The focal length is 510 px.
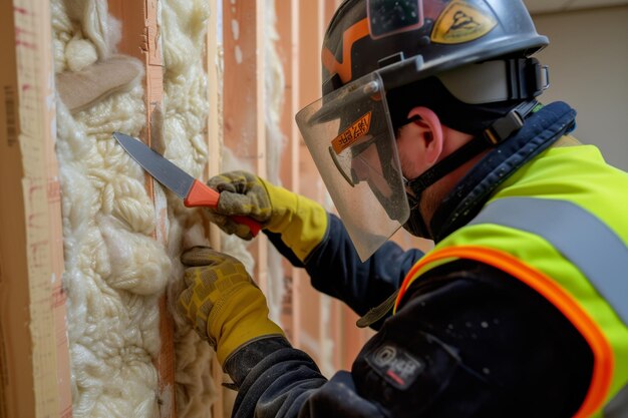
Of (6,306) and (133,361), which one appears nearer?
(6,306)

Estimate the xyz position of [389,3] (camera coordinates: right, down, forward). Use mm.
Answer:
(122, -332, 818)

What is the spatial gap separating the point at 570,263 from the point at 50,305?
686mm

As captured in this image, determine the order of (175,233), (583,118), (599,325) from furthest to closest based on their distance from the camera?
(583,118) → (175,233) → (599,325)

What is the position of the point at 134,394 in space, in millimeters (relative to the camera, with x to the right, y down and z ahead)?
(-329, 341, 929)

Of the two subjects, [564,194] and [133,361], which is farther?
[133,361]

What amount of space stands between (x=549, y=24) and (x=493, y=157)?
234 cm

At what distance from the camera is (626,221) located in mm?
655

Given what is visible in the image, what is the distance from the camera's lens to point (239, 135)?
1385 mm

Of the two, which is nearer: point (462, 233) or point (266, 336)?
point (462, 233)

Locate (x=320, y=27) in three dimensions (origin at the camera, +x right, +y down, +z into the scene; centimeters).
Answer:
(2, -66, 184)

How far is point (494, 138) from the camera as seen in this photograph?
798 mm

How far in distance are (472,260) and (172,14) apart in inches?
29.5

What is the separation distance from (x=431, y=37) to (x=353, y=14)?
150mm

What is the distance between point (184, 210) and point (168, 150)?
0.13 metres

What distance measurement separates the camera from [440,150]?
0.83m

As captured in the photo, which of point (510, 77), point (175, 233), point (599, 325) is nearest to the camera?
point (599, 325)

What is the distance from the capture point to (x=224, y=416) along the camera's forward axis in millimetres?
1331

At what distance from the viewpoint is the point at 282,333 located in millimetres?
981

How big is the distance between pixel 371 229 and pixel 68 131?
0.55 m

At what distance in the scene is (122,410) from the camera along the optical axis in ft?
2.96

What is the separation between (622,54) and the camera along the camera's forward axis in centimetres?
263

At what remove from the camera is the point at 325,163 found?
3.27 ft
